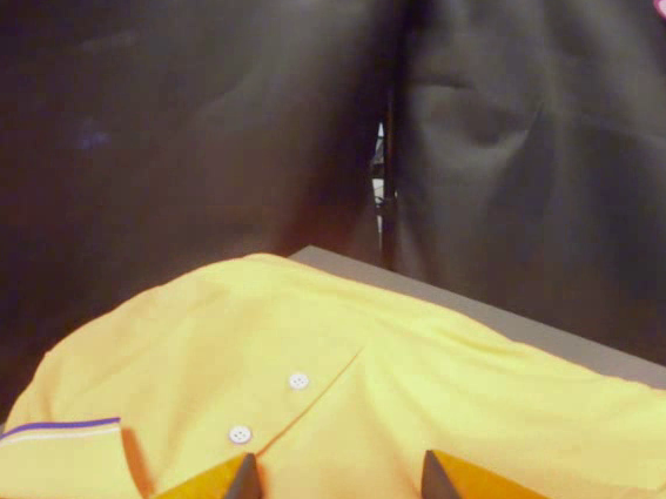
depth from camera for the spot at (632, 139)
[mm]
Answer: 275 mm
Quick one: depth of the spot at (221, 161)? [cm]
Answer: 28.1 cm
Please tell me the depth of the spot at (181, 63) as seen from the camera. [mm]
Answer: 229 mm
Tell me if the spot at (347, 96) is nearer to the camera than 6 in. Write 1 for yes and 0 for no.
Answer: 0
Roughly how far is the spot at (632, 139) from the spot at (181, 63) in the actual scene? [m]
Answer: 0.393 m
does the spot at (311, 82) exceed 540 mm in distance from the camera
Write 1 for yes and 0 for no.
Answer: 0
